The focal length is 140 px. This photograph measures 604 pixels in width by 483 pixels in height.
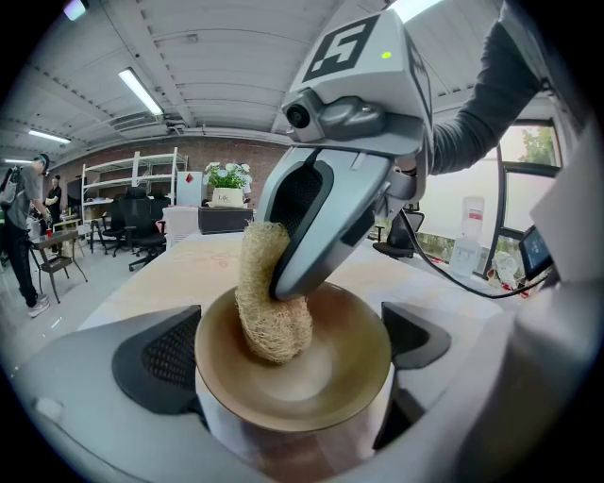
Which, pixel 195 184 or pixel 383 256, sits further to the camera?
pixel 195 184

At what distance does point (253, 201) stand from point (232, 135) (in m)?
1.62

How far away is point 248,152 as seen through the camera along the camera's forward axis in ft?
9.91

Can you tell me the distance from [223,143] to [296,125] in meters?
3.85

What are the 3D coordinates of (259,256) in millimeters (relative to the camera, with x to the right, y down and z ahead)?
(-26, 12, 96)

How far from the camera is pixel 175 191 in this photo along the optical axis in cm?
226.5

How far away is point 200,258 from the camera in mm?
269

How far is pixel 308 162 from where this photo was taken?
11.2cm

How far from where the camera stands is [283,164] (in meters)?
0.12

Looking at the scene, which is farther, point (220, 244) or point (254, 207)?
point (254, 207)

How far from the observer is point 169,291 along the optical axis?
0.15 meters

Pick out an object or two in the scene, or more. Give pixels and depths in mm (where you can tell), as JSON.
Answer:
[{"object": "loofah scrubber", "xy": [271, 307], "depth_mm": 102}, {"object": "brown bowl", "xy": [302, 381]}]

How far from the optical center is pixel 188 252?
0.957 ft

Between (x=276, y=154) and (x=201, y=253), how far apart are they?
3.69 m

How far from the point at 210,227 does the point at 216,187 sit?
0.526 feet

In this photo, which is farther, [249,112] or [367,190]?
[249,112]

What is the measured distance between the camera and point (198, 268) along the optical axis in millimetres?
229

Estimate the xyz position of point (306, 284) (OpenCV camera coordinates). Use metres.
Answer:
(0.006, 0.032, 0.097)
